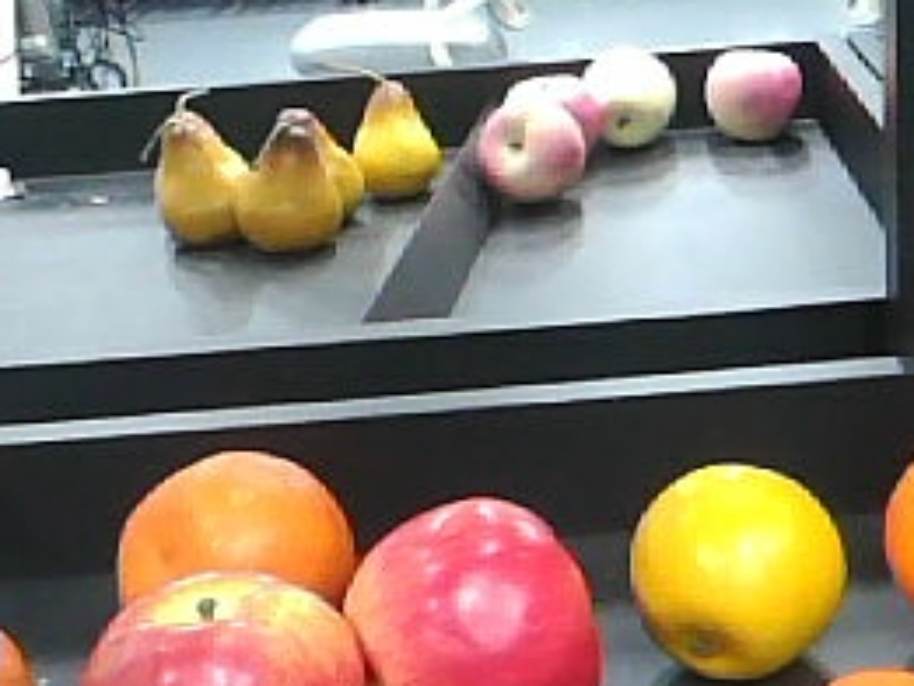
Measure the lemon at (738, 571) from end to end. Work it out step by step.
Physical span ≈ 8.4 cm
Edge pixels: (738, 463), (738, 677)
Apparent span = 677 − 463 = 214 px
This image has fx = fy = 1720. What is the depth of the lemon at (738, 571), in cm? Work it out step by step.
Depth = focal length × physical span / apparent span = 1720 × 8.4 / 214 = 67.5 cm
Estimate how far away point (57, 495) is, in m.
0.809
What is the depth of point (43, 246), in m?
1.369
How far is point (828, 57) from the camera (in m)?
1.464
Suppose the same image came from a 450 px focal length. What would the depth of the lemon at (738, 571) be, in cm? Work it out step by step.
Depth = focal length × physical span / apparent span = 450 × 8.4 / 214 = 17.7 cm
